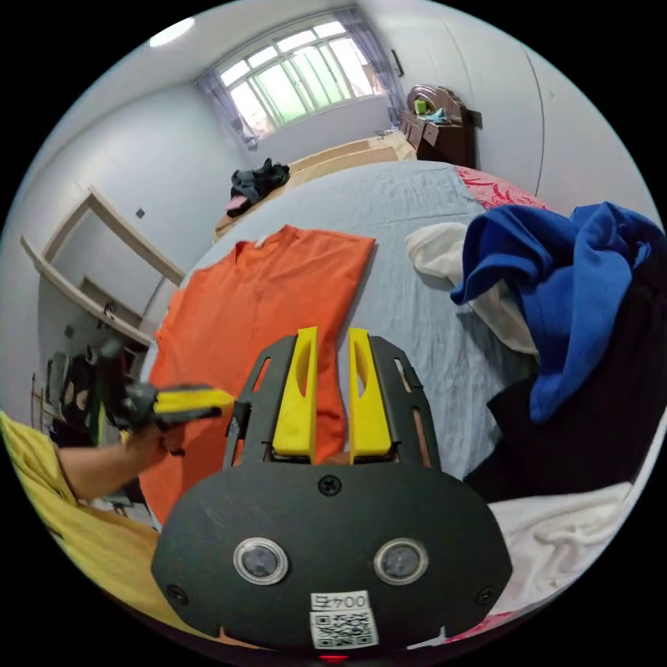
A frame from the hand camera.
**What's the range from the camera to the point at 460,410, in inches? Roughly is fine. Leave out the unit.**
8

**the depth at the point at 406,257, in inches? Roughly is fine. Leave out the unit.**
13

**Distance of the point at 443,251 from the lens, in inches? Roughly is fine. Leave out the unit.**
10

